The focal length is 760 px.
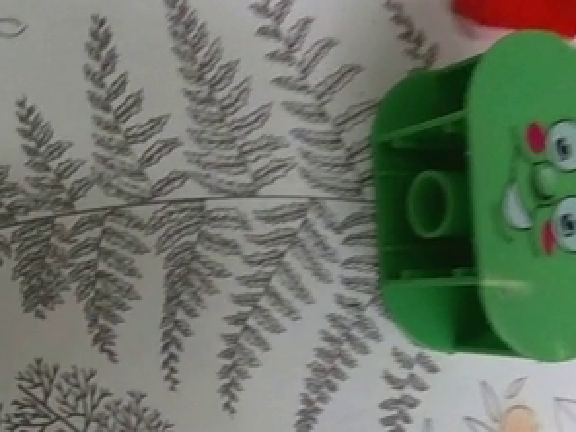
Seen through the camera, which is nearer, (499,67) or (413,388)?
(499,67)

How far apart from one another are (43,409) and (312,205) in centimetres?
6.5

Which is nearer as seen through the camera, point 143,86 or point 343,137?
point 143,86

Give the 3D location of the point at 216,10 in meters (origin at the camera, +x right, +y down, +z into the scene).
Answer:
(-0.014, -0.040, 0.150)

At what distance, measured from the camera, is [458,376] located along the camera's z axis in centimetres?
17.1

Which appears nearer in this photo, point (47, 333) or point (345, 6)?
point (47, 333)

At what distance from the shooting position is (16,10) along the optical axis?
13.1 cm

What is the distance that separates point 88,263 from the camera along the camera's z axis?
0.437ft

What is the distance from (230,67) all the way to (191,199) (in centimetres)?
2.8

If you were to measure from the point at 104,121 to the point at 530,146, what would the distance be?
0.258 ft

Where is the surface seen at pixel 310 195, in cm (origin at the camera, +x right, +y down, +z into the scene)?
(0.4, -0.4, 15.6)

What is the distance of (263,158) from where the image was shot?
15.2 centimetres

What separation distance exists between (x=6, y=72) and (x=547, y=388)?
0.460 ft

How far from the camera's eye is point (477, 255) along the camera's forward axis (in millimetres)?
136

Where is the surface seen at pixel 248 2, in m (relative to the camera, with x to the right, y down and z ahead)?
(-0.008, -0.042, 0.153)

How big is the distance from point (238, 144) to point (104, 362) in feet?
0.161

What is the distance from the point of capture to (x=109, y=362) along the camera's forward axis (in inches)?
5.24

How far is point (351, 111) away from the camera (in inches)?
6.41

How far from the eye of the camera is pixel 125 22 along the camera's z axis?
141mm

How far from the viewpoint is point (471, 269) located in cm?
14.1
